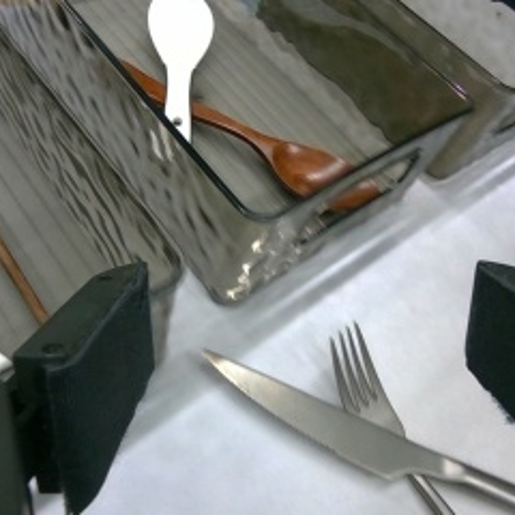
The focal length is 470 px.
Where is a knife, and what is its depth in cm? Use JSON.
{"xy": [380, 451], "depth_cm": 20.4}
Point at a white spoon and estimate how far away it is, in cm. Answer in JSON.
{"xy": [179, 52], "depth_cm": 29.4}
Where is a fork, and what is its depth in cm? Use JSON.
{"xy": [363, 400], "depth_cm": 21.8}
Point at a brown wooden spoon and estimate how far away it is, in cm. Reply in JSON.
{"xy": [307, 168], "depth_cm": 26.3}
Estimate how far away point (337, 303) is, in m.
0.25
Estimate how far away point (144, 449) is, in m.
0.19
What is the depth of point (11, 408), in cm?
6.2
